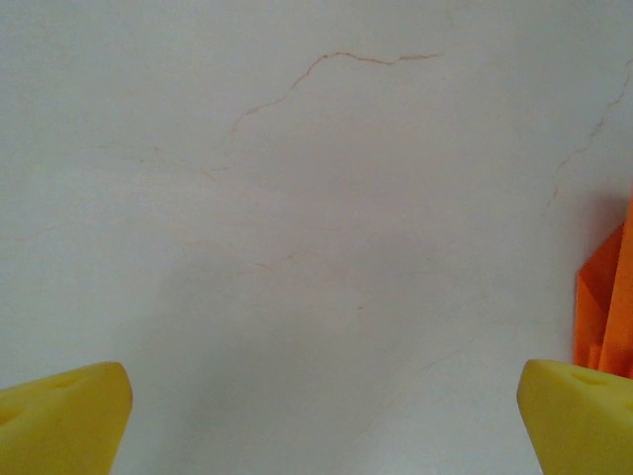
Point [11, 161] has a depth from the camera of 154 mm.
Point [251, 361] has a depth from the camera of 172 mm.
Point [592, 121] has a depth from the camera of 248 mm.
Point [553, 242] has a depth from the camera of 228 mm.
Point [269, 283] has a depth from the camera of 178 mm.
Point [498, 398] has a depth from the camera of 205 mm.
